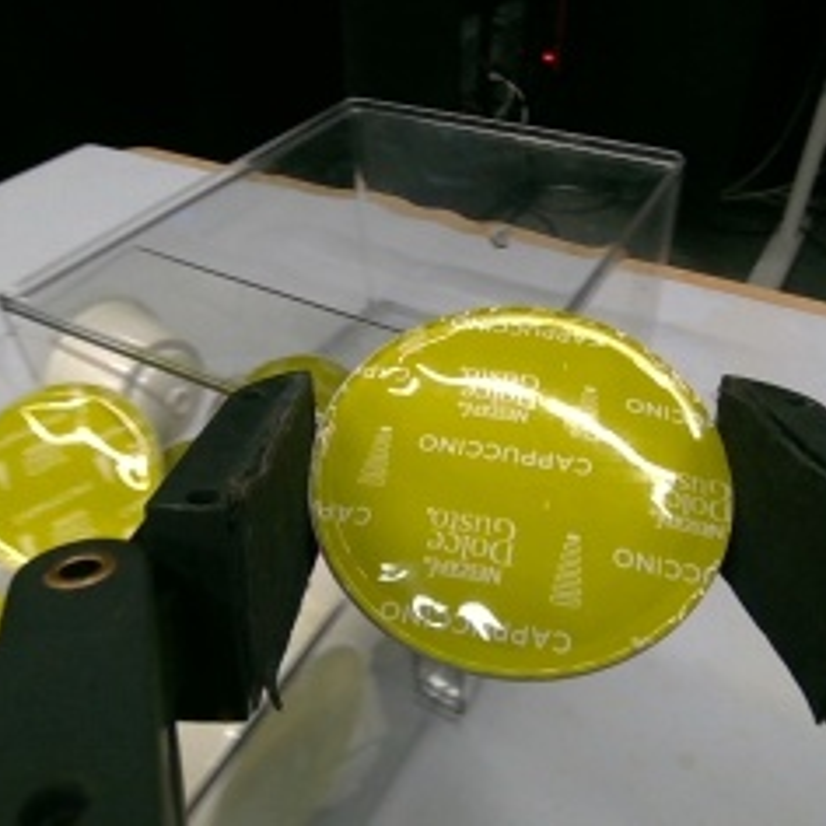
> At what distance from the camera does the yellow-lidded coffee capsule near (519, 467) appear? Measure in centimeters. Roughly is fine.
9cm.
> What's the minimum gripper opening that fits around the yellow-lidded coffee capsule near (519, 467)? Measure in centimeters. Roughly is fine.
5cm.
